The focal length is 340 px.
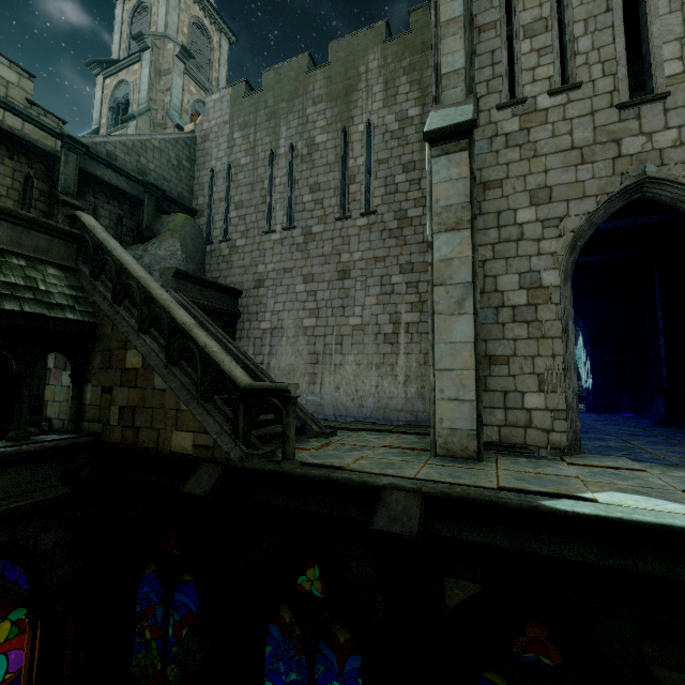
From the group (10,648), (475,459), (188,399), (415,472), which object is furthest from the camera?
(10,648)

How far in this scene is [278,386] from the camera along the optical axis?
547 centimetres

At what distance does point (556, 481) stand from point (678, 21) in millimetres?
8462

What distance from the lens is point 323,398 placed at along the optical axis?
11.2m

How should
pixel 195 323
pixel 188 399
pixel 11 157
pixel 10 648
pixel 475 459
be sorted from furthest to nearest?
pixel 10 648
pixel 11 157
pixel 195 323
pixel 188 399
pixel 475 459

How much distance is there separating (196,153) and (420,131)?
10465mm

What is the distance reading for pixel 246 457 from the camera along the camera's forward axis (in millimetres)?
5699

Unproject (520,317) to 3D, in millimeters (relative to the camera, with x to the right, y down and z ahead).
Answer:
(3506, -495, 6738)

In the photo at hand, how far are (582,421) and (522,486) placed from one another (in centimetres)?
956

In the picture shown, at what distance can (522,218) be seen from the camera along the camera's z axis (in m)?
6.90

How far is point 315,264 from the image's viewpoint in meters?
12.5

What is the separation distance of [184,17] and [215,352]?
26.3 metres

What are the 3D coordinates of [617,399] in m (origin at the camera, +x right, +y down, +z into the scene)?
(11.94, 2.49, 14.90)

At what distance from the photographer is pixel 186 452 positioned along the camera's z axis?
20.0 ft

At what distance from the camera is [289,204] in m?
13.5

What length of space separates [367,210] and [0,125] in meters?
10.7

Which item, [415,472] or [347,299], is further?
[347,299]

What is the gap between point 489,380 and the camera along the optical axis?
6.84 meters

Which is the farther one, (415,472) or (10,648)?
(10,648)

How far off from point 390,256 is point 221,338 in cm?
596

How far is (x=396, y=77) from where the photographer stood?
12.2m

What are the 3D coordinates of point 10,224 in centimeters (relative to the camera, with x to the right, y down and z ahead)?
(-694, -247, 715)

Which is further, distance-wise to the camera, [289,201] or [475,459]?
[289,201]
